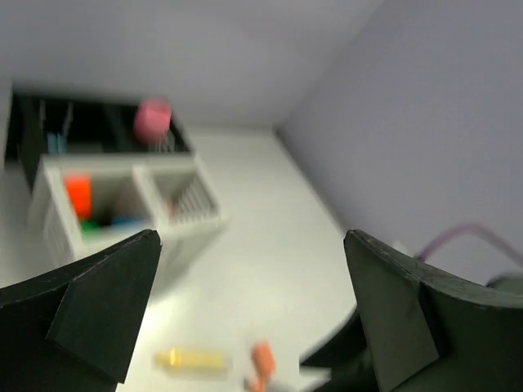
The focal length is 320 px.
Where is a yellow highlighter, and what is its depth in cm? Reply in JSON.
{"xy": [182, 359], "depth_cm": 39.9}
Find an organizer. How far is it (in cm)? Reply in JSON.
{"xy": [164, 191], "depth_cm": 43.2}
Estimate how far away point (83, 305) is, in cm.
8.8
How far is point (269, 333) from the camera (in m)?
0.500
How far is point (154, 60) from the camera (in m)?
0.547
